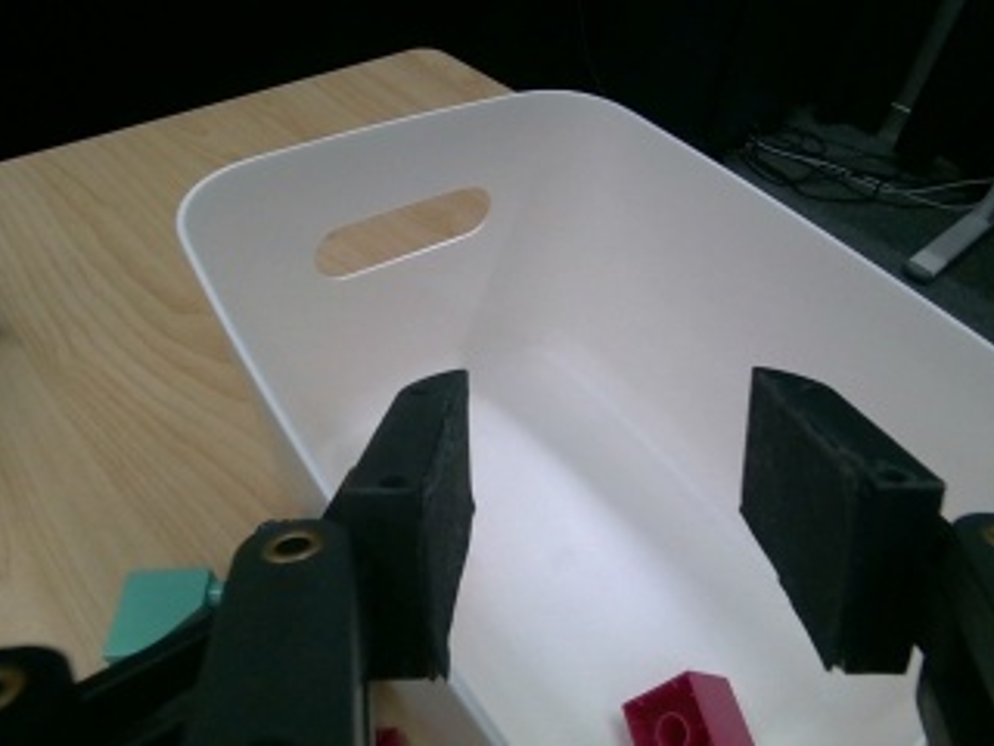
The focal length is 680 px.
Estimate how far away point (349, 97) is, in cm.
56.9
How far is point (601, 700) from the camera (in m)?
0.26
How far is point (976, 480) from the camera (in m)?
0.22
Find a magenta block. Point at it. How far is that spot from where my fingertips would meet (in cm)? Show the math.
Where the fingertips would meet: at (605, 412), depth ≈ 11.2 cm
Magenta block: at (681, 713), depth ≈ 23.8 cm
Forward = object depth - fingertip depth = 23.8 - 11.2 = 12.6 cm
Right of the fingertips ≈ 3.7 cm
Down from the fingertips ≈ 11.4 cm
Straight-line distance = √(forward² + right² + down²) = √(12.6² + 3.7² + 11.4²) = 17.4 cm
